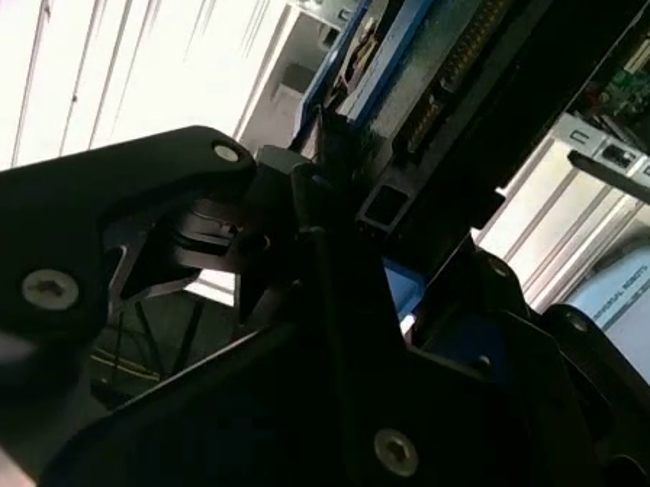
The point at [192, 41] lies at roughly 47.4 centimetres from the camera.
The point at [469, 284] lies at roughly 11.7 centimetres from the camera.
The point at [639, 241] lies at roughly 55.7 centimetres from the camera.
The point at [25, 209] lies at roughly 7.6 centimetres from the camera.
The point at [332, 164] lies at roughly 12.7 centimetres from the camera.
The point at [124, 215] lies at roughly 8.5 centimetres from the camera.
